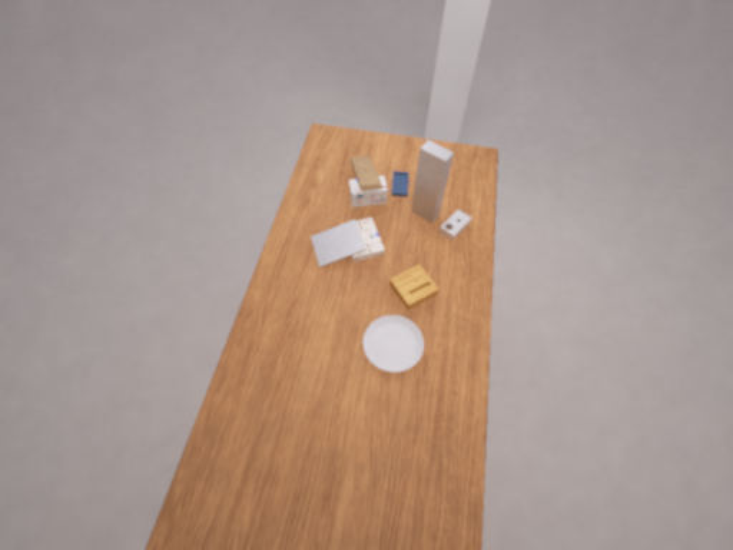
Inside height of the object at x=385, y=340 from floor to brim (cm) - 1.0 cm
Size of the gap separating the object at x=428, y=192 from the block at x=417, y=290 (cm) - 15.5 cm
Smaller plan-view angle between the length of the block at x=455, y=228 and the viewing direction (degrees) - 40°
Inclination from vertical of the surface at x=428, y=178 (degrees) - 0°
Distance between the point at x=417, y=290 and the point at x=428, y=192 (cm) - 25.0 cm
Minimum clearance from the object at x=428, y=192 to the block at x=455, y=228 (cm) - 3.2 cm
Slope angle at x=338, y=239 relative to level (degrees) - 14°
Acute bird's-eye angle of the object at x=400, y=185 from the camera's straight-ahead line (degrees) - 4°
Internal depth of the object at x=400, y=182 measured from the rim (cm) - 0.8 cm
